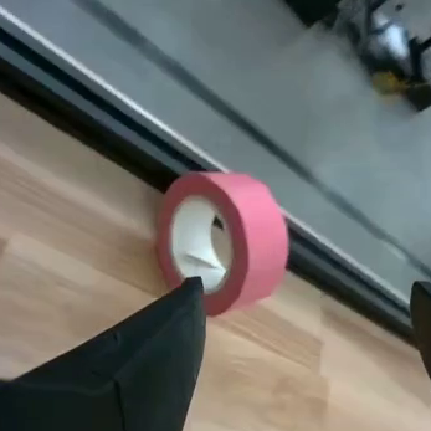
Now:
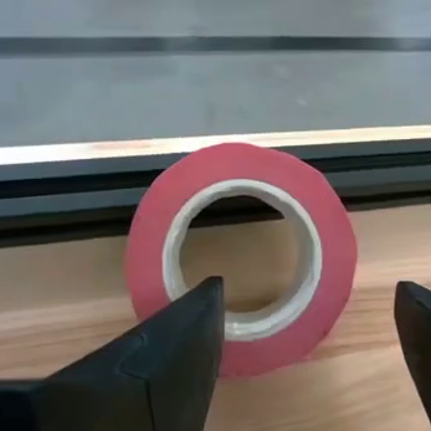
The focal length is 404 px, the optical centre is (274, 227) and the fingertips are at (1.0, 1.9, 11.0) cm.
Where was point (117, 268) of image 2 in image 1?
[145, 208]
